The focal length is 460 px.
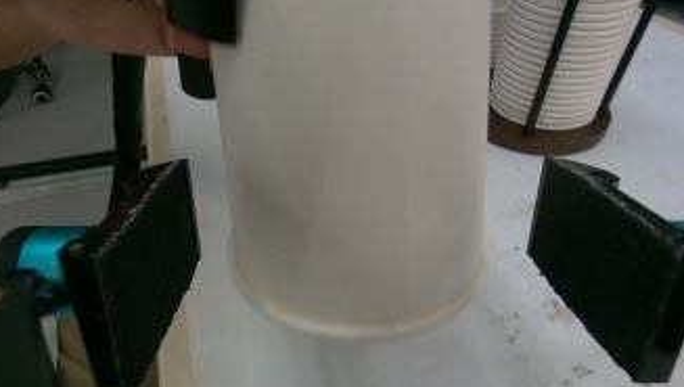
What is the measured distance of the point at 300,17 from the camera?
7.8 cm

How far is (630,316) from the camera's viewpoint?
0.08 meters

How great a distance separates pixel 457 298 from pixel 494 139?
24.0cm

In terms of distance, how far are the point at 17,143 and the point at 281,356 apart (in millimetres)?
1527

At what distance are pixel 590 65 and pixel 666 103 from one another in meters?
0.13

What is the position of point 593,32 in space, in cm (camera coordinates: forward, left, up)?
(28.1, -15.1, 9.7)

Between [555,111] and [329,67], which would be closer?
[329,67]

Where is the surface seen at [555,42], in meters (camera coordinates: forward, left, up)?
(0.279, -0.128, 0.090)

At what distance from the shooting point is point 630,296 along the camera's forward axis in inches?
3.18

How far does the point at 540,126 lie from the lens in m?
0.32

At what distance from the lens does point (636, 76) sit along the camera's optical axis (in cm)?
40.9

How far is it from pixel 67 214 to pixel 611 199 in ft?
4.35

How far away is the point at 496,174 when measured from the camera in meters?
0.30

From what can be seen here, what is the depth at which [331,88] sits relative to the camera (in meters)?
0.08

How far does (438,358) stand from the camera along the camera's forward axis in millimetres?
203

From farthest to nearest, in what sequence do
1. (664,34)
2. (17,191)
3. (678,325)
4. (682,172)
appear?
(17,191) > (664,34) > (682,172) > (678,325)

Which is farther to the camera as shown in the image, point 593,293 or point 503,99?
point 503,99

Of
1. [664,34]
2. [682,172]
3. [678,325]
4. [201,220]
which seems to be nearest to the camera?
[678,325]

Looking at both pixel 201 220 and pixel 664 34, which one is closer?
pixel 201 220

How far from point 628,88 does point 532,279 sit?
249 millimetres

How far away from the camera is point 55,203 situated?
119.7 centimetres

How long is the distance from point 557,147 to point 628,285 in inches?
10.17

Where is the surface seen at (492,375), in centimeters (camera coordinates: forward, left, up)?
(19.6, -6.5, -7.9)
